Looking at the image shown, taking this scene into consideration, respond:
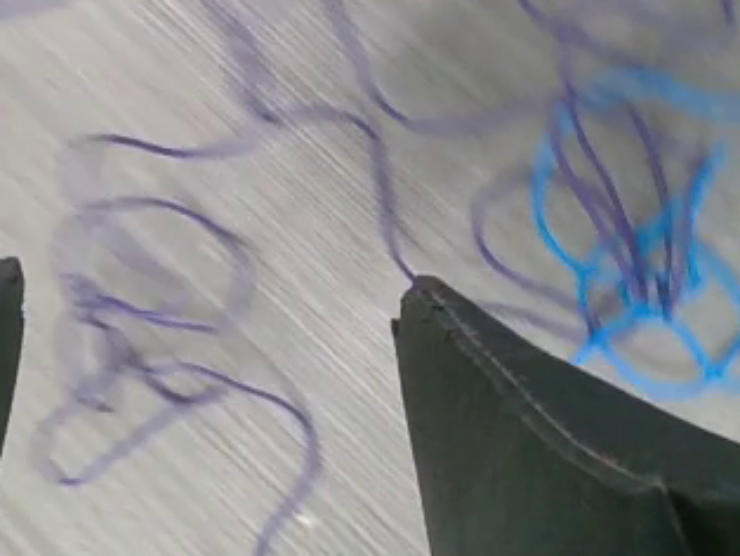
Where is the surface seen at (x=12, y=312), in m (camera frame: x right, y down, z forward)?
(-0.057, 0.006, 0.143)

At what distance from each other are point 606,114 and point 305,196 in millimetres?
91

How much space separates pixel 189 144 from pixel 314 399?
91 millimetres

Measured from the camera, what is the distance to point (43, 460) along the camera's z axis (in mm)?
336

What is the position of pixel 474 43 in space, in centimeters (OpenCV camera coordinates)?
(3.0, -6.7, 26.5)

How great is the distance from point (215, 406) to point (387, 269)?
78mm

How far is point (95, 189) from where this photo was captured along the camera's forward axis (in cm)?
30.5

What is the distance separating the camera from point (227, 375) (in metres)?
0.31

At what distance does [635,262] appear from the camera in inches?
10.66

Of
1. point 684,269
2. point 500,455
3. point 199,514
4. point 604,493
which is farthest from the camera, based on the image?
point 199,514

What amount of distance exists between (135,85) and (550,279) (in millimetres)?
143

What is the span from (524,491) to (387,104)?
19.4cm

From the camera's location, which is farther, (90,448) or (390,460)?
(90,448)

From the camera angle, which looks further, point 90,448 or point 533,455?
point 90,448

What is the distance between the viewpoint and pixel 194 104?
0.29 m

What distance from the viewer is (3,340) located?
13.6 cm

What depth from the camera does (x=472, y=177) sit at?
0.902 ft

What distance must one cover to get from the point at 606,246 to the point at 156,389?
0.15 metres

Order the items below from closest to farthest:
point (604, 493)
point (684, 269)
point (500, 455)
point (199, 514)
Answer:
point (604, 493)
point (500, 455)
point (684, 269)
point (199, 514)

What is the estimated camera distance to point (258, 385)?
308 mm

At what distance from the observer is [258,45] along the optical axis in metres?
0.28

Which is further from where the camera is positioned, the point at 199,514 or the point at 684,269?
the point at 199,514

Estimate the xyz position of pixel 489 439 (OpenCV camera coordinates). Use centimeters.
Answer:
(1.2, 1.7, 10.6)
